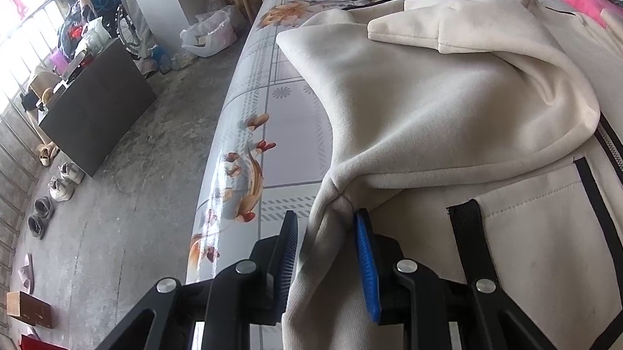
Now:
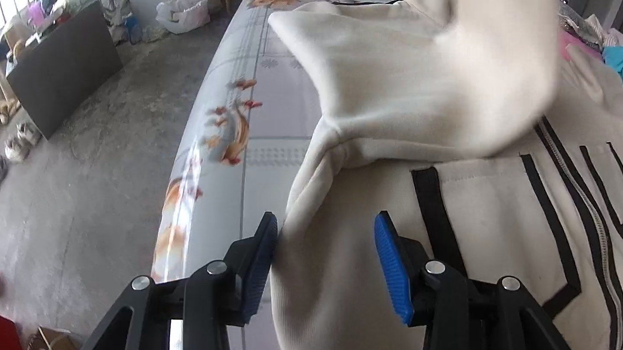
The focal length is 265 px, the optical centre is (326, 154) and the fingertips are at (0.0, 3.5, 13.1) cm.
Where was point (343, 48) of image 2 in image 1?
[356, 63]
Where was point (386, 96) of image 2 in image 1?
[406, 114]
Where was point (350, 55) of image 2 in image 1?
[363, 69]
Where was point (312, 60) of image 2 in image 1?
[322, 84]
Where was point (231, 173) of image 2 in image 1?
[246, 230]
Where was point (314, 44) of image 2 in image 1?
[322, 64]
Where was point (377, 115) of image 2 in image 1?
[396, 139]
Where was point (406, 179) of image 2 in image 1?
[441, 217]
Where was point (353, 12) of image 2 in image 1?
[367, 15]
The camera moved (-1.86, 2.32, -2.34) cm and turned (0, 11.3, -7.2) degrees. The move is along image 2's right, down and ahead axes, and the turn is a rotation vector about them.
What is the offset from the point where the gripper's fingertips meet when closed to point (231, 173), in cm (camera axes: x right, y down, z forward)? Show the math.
In image 1: (246, 230)
Lens distortion: small
Corrected for the turn = (246, 230) rotated by (0, -11.3, 7.2) degrees = (175, 222)
Parallax in x = 175 - 231 = -56 px
Pixels from centre = 175 - 326 = -151 px
Depth = (focal length · move right - pixels from centre · move ahead) / parallax = (265 · (-1.86) - (-151) · (-2.34)) / (-56) = (-492.9 - 353.34) / (-56) = -846.24 / (-56) = 15.1 cm
Right of the camera ≈ -5.7 cm
Down from the camera ≈ 1.1 cm
Offset = (right, down, depth) - fingertips = (-5.7, 1.1, 15.1) - (0.0, 3.5, 13.1) = (-5.7, -2.4, 2.0) cm
Would the fingertips close on that exact spot? no
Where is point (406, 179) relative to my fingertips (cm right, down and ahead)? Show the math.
In image 1: (441, 217)
Lens distortion: too large to triangulate
Estimated depth ≈ 15.2 cm
Right of the camera = (x - centre x) · depth / focal length = (406 - 326) · 15.2 / 265 = 4.6 cm
Down from the camera = (y - centre y) · depth / focal length = (179 - 154) · 15.2 / 265 = 1.4 cm
Offset = (right, down, depth) - fingertips = (4.6, 1.4, 15.2) - (0.0, 3.5, 13.1) = (4.6, -2.1, 2.1) cm
Would the fingertips close on that exact spot? no
